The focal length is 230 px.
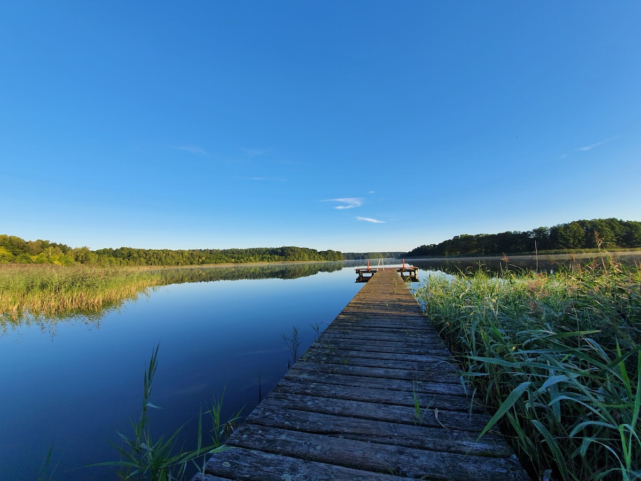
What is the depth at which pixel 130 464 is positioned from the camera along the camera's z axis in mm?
1411

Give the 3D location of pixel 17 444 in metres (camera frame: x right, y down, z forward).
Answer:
(-3.15, 2.12, 2.43)

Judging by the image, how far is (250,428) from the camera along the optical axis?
163cm

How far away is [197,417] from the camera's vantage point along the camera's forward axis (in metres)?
2.96

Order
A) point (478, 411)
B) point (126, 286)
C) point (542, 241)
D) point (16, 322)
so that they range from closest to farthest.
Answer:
point (478, 411)
point (16, 322)
point (126, 286)
point (542, 241)

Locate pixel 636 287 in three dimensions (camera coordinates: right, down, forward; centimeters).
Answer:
(274, 41, 203)

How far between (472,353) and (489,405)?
0.40 metres

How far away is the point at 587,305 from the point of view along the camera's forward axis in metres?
2.19

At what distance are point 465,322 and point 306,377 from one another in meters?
2.34

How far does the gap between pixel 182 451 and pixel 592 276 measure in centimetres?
529

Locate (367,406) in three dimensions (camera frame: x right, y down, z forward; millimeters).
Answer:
(374, 1317, 1855)

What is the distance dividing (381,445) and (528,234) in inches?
2082

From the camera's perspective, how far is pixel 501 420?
187 centimetres

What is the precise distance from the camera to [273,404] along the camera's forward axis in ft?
6.34

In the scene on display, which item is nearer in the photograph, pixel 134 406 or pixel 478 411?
pixel 478 411

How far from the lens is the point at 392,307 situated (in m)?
5.61

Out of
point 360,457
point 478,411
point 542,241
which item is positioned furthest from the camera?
point 542,241

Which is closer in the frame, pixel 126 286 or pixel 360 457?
pixel 360 457

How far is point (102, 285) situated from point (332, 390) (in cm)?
1223

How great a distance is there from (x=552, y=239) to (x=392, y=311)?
1724 inches

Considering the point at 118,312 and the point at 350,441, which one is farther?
the point at 118,312

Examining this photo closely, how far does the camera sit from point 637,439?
38.4 inches

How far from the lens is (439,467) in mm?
1263
